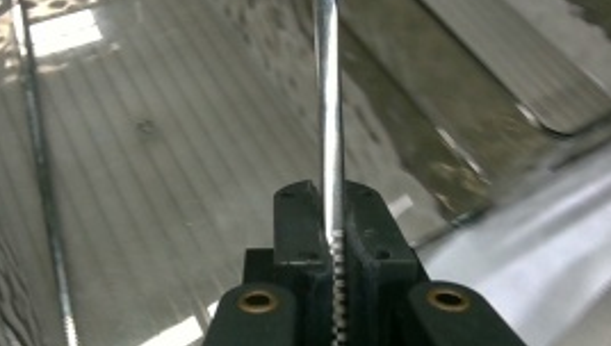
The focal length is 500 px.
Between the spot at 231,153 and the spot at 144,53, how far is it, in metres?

It's about 0.082 m.

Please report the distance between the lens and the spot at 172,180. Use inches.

9.1 in or so.

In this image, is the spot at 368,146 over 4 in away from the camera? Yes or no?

Yes

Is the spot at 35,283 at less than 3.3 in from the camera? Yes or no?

No

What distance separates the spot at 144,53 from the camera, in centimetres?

The camera is 27.2 cm from the spot at 144,53.

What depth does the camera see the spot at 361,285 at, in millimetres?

The camera is 82 mm from the spot at 361,285.

